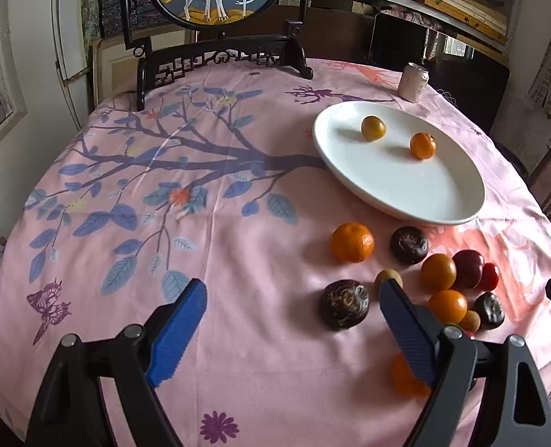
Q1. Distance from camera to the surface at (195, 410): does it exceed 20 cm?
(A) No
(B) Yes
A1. A

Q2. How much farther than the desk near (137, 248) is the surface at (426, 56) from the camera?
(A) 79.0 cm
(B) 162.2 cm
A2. B

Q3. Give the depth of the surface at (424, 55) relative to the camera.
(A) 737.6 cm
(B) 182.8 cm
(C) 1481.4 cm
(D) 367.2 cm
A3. B

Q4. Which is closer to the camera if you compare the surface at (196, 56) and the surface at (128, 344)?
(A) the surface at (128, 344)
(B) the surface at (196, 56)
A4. A

